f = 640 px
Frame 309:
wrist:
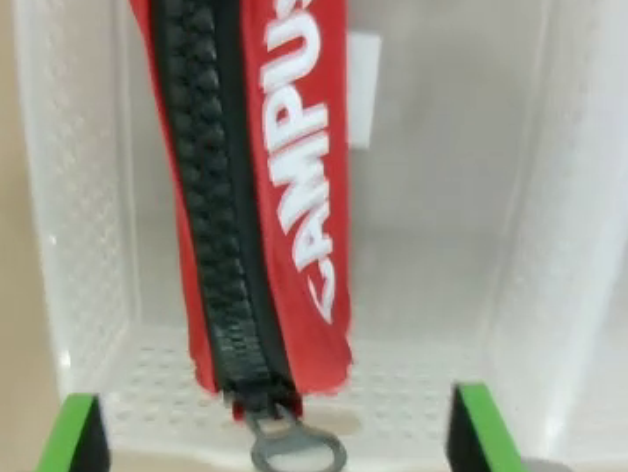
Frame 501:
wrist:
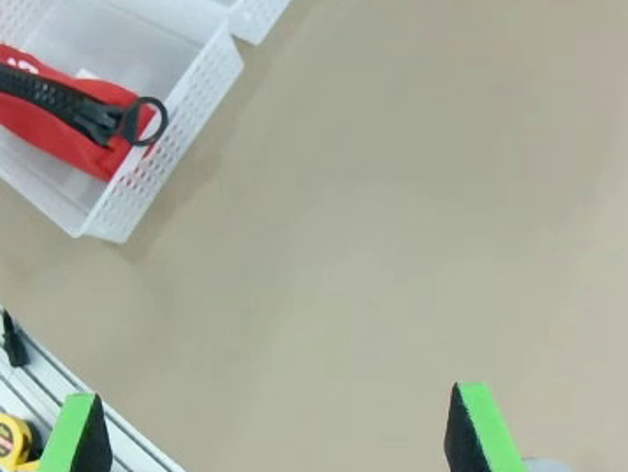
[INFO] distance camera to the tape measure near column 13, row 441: 62.1 centimeters
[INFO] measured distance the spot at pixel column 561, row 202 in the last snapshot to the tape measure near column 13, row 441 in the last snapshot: 59.3 centimeters
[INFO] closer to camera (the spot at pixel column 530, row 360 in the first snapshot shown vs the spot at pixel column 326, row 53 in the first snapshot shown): The spot at pixel column 326, row 53 in the first snapshot shown
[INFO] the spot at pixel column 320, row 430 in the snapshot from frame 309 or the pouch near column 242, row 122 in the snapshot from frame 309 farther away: The spot at pixel column 320, row 430 in the snapshot from frame 309
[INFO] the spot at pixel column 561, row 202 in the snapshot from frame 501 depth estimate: 45.7 centimeters
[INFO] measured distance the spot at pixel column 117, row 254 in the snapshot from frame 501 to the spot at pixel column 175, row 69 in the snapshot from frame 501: 17.9 centimeters
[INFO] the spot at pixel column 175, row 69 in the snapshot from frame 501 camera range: 57.0 centimeters
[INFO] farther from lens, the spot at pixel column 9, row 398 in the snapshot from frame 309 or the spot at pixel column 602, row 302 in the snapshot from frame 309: The spot at pixel column 9, row 398 in the snapshot from frame 309
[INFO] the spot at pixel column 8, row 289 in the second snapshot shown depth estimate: 55.9 centimeters
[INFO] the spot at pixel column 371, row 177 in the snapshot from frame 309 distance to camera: 28.9 centimeters
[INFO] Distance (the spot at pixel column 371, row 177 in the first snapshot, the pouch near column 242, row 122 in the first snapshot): 12.4 centimeters
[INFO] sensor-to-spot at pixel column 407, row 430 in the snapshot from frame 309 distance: 28.4 centimeters
